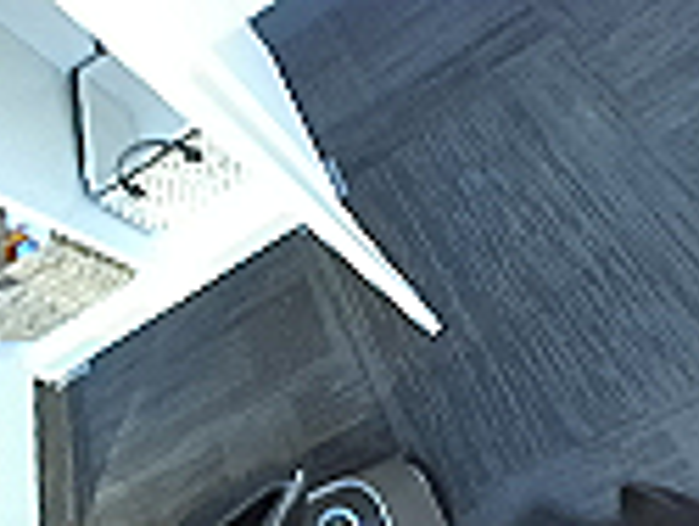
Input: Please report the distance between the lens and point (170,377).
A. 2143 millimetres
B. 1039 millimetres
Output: B
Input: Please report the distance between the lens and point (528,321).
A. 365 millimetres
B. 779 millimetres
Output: B
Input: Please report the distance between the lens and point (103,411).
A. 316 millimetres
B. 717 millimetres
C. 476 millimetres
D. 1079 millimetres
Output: D
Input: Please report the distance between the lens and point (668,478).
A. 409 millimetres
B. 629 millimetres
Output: B
